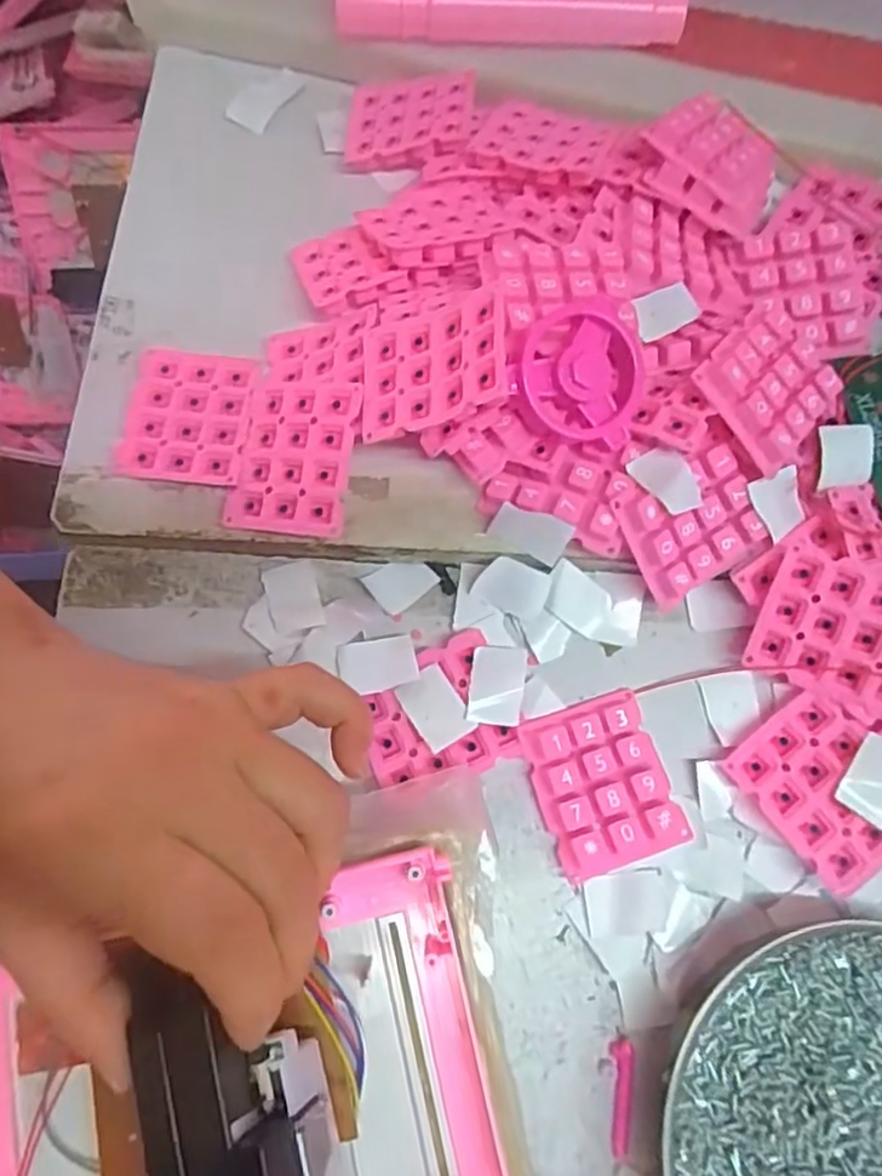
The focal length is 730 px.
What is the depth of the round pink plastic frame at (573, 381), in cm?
26.9
